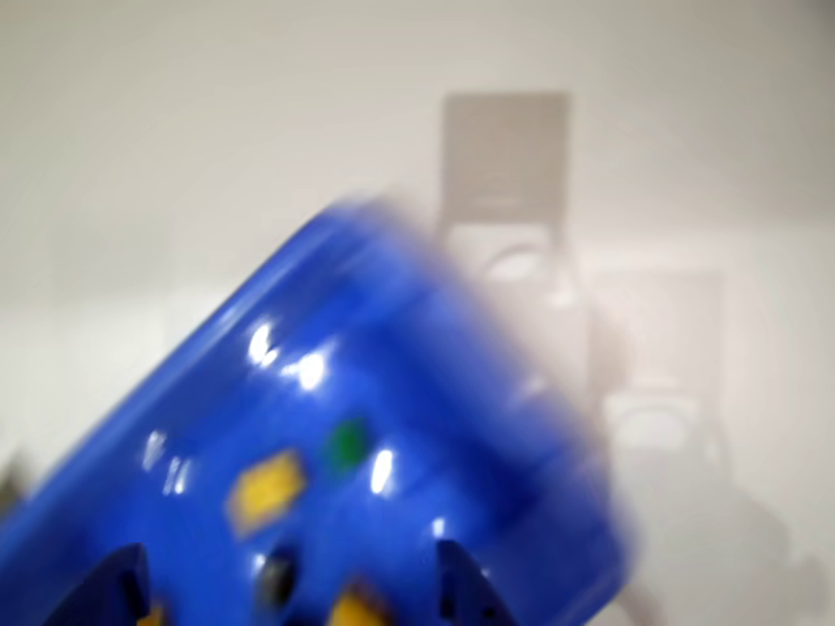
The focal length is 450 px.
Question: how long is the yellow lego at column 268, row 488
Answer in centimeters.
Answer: 3.7 cm

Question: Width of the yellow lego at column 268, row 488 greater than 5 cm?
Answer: no

